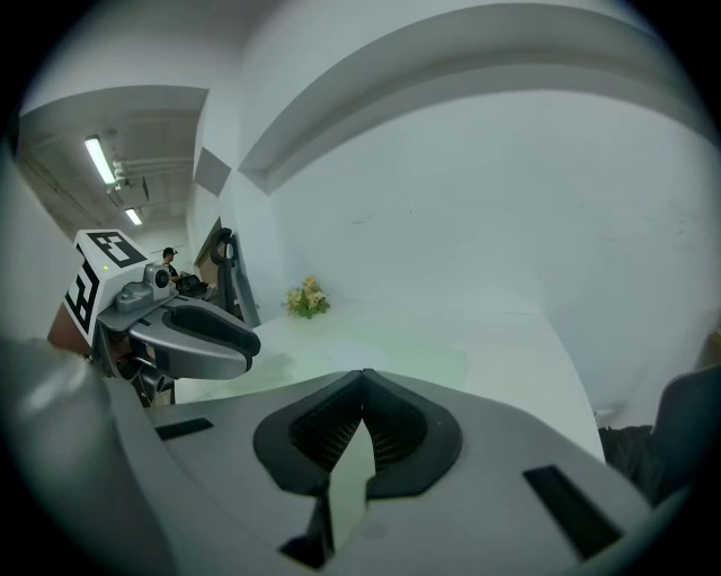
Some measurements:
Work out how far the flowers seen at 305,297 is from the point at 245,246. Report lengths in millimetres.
475 mm
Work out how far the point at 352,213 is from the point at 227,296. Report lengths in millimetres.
587 mm
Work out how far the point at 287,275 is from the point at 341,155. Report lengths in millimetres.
633 mm
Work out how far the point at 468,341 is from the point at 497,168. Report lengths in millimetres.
392 mm
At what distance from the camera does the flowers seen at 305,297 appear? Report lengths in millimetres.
579 mm
